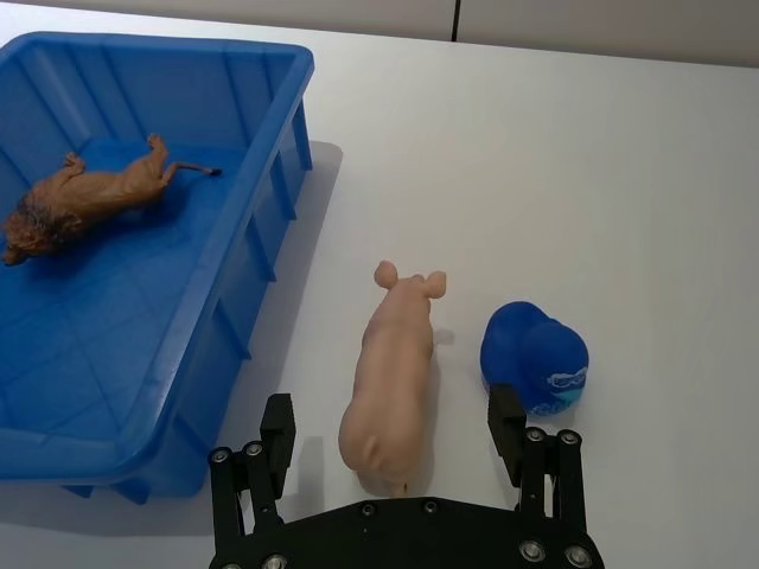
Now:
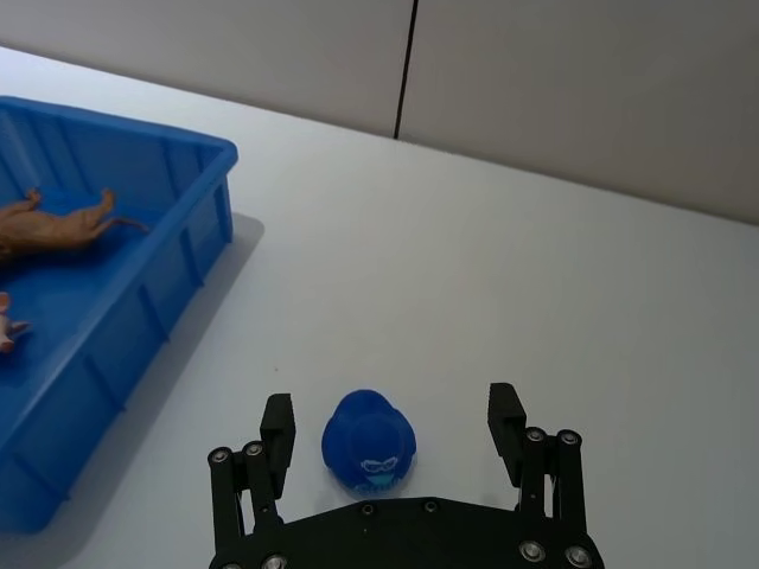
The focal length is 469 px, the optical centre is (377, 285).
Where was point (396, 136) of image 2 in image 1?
[454, 39]
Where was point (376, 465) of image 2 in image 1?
[566, 378]
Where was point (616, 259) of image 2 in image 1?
[739, 135]
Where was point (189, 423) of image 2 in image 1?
[321, 365]
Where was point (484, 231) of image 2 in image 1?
[583, 125]
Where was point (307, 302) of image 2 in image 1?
[412, 223]
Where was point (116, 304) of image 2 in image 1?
[236, 232]
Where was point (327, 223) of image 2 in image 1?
[409, 138]
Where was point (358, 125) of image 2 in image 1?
[411, 32]
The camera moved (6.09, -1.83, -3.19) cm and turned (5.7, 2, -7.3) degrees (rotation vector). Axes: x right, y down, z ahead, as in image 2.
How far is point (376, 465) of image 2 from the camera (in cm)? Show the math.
Match in image 1: (566, 378)
Lens distortion: small
With the camera's turn undone = (566, 378) rotated by (-5.7, -2, 7.3) degrees = (536, 449)
Shift in x = 536 − 376 = 160 px
Pixels from centre = 536 − 377 = 159 px
Depth = (focal length × move right − pixels from centre × move ahead) / shift = (469 × 6.09 − 159 × (-3.19)) / 160 = (2856.21 − (-507.21)) / 160 = 3363.42 / 160 = 21.0 cm
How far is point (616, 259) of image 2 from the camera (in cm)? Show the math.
Match in image 1: (739, 135)
Lens distortion: small
With the camera's turn undone = (739, 135) rotated by (-5.7, -2, 7.3) degrees = (719, 232)
Shift in x = 719 − 616 = 103 px
Pixels from centre = 719 − 377 = 342 px
Depth = (focal length × move right − pixels from centre × move ahead) / shift = (469 × 6.09 − 342 × (-3.19)) / 103 = (2856.21 − (-1090.98)) / 103 = 3947.19 / 103 = 38.3 cm
